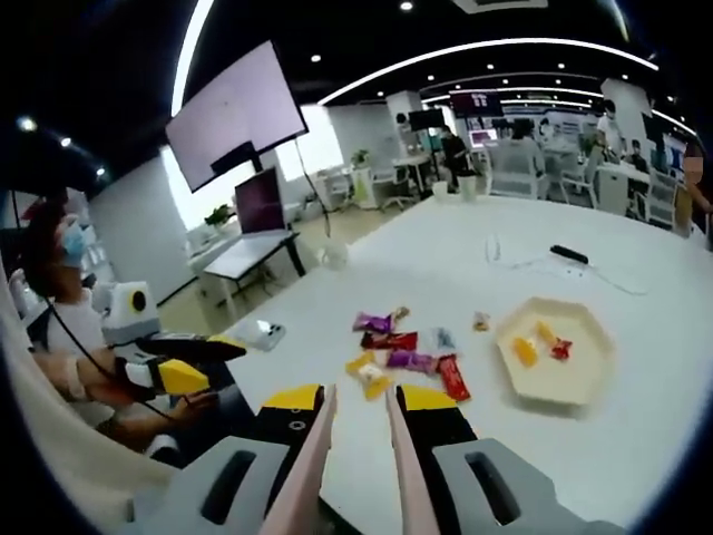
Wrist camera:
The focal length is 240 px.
<question>For this photo, is the point at (399, 310) or the white table at (446, 251) closer to the camera?</question>
<answer>Looks like the point at (399, 310).</answer>
<question>Tell me if the point at (198, 287) is farther away than the point at (524, 142).</question>
<answer>yes</answer>
<question>Measured from the camera, is the point at (358, 405) farther than the point at (384, 173)?</question>
<answer>no</answer>
<question>how far is the white table at (446, 251) from the point at (399, 310) in real life</question>
<answer>Close to 25.9 centimetres.</answer>
<question>Looking at this photo, is the point at (194, 184) farther from the camera than the point at (355, 171)?</question>
<answer>no</answer>
